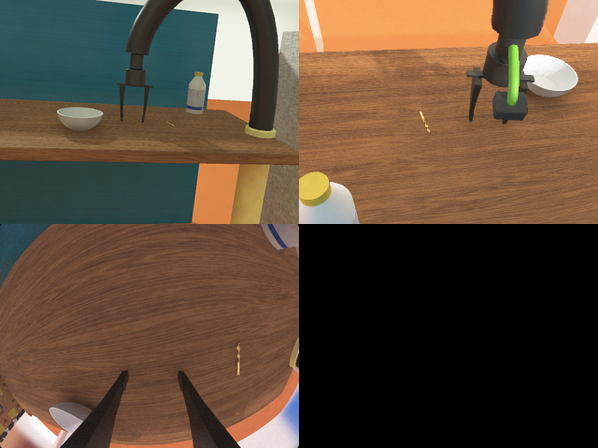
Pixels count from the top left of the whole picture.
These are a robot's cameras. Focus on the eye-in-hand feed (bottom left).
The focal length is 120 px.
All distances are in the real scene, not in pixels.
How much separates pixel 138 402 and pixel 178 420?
9.0 cm

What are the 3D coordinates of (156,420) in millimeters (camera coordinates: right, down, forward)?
(13, 151, 167)

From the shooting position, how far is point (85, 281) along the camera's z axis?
104mm

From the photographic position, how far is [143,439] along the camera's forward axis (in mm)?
197

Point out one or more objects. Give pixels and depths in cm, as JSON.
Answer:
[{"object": "bowl", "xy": [67, 418], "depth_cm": 15.8}]

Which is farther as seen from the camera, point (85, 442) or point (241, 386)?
point (241, 386)

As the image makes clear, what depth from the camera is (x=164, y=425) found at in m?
0.173

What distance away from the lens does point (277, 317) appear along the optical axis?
10.5 centimetres

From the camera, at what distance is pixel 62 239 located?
0.084 m

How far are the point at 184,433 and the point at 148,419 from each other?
0.371 feet

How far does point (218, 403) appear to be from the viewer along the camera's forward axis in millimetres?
154

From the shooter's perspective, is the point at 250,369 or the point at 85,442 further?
the point at 250,369

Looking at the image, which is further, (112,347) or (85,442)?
(112,347)

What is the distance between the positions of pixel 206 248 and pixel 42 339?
10.07 inches

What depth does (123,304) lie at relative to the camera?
0.367 ft

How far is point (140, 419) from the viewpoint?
0.167m

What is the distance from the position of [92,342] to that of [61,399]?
0.181 metres

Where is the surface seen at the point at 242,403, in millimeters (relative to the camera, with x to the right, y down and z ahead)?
(200, 146, 160)
